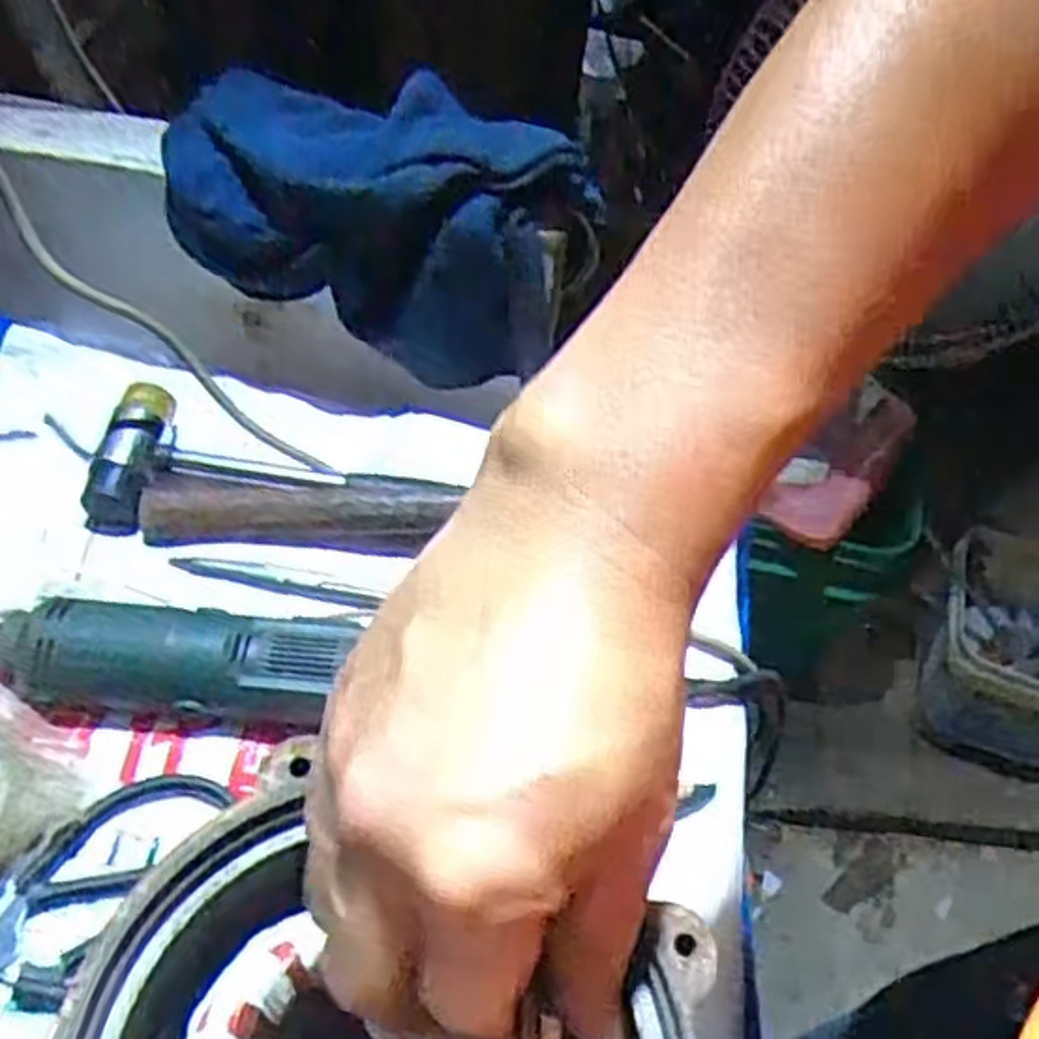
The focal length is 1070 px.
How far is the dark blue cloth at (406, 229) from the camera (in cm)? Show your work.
Endpoints: (162, 133), (553, 316)
Actual size ~ 24.7 cm
Size in pixels = sqrt((553 - 162)**2 + (316 - 133)**2) = 432 px
Distance = focal length * actual size / size in pixels = 1070 * 24.7 / 432 = 61.2 cm
